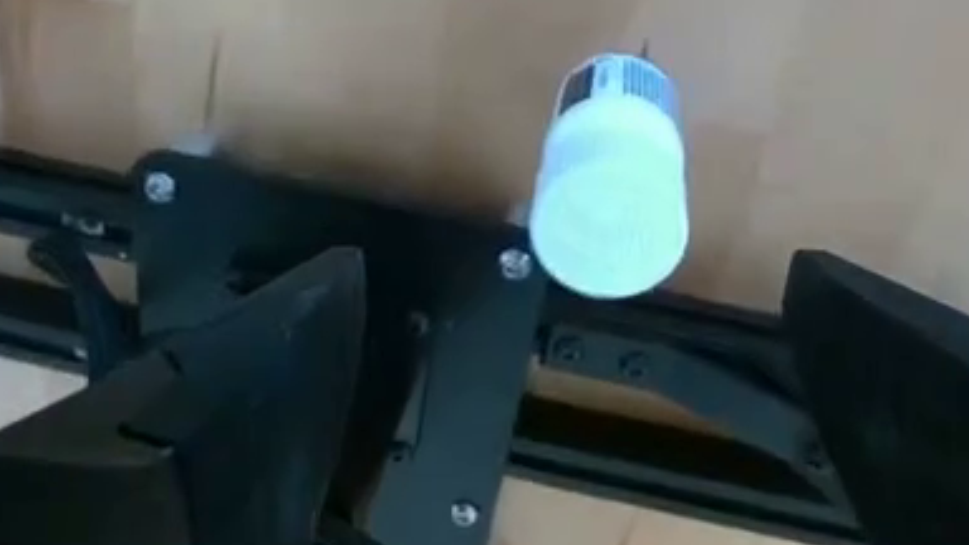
[INFO] the white cap width, estimated: 31mm.
[INFO] camera depth of the white cap: 175mm.
